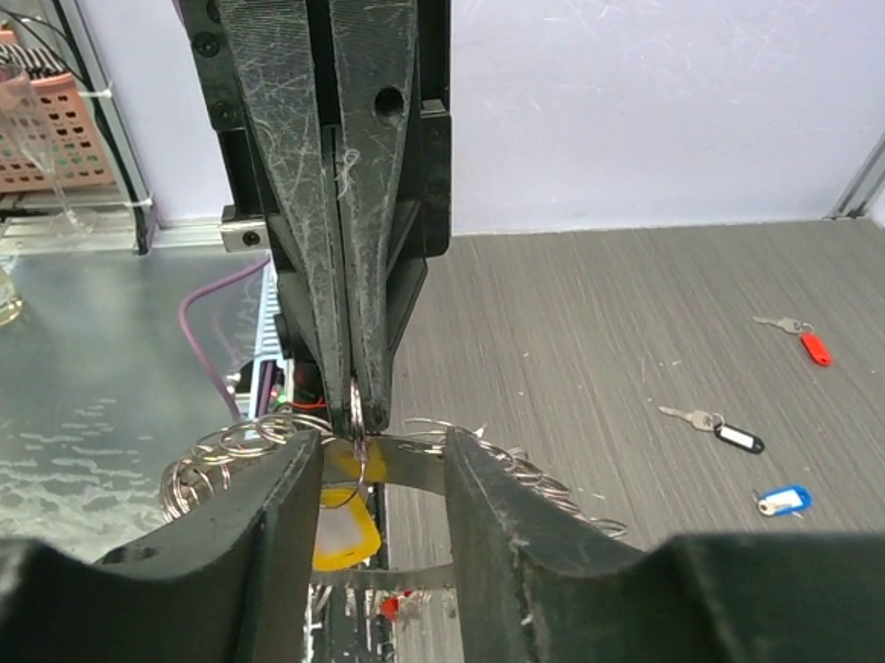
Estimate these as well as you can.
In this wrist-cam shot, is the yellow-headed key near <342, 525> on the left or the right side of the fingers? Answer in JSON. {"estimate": "left"}
